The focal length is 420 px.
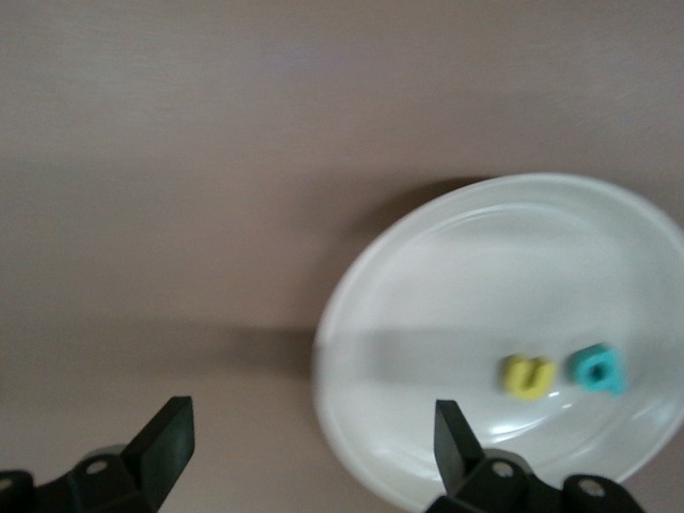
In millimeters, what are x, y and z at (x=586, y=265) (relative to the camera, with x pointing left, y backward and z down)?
(-127, -216, 4)

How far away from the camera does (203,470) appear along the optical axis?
256mm

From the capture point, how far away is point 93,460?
0.358 ft

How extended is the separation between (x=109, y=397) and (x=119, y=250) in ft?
0.298

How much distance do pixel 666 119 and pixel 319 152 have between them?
0.556 ft

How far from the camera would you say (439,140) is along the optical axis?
20.1cm

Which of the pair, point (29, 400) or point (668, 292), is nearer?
point (668, 292)

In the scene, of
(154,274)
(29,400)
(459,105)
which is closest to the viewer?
(459,105)

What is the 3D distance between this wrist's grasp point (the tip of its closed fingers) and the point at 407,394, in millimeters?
88

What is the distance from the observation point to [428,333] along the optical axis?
0.742 feet

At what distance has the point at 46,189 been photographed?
0.674 ft

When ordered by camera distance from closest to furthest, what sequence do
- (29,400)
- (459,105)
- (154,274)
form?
(459,105), (154,274), (29,400)

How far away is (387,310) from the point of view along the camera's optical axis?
8.65 inches

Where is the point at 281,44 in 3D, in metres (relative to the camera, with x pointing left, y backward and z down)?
(0.029, -0.188, -0.098)

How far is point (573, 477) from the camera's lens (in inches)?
3.97

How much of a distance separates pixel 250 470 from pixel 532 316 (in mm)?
193

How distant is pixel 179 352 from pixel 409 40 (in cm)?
20.1

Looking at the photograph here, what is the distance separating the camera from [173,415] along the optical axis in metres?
0.133

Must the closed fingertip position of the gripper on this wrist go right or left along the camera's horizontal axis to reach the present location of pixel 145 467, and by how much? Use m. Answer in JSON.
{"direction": "left", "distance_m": 0.045}

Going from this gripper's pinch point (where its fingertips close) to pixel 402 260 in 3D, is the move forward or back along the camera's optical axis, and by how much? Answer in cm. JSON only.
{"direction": "forward", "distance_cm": 4.6}

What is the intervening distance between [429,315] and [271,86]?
140mm

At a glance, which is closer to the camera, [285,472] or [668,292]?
[668,292]

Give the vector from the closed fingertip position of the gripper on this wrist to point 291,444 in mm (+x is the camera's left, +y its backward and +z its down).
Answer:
(22, -87, 53)

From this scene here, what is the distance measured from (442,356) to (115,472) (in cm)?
16.9

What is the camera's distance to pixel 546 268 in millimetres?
217

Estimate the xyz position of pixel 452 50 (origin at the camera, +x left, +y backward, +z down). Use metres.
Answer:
(-0.050, -0.189, -0.096)
